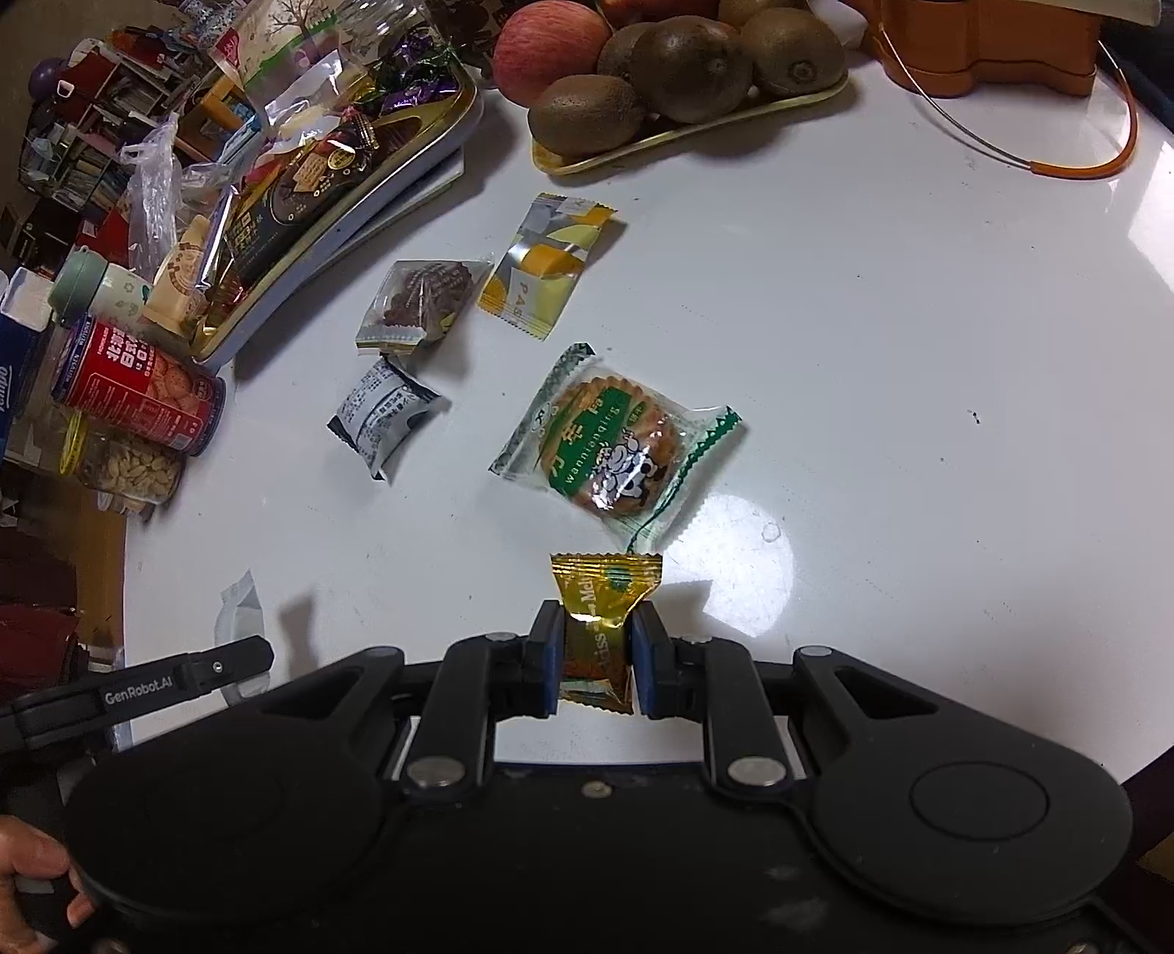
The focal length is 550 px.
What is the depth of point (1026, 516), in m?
0.150
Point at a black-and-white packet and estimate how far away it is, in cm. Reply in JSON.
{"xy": [382, 414], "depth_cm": 25.4}
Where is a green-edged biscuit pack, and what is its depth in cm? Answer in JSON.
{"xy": [616, 439], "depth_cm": 19.8}
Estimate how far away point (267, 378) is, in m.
0.363
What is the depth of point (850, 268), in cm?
20.1
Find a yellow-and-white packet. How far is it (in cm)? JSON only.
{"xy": [547, 257], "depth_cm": 24.8}
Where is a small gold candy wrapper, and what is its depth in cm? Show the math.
Location: (602, 624)
Endpoints: (606, 554), (606, 709)
Apparent span = 709 − 554 = 155 px
Actual span ≈ 4.3 cm
Depth = focal length × actual span ÷ apparent span = 550 × 4.3 ÷ 155 = 15.3 cm
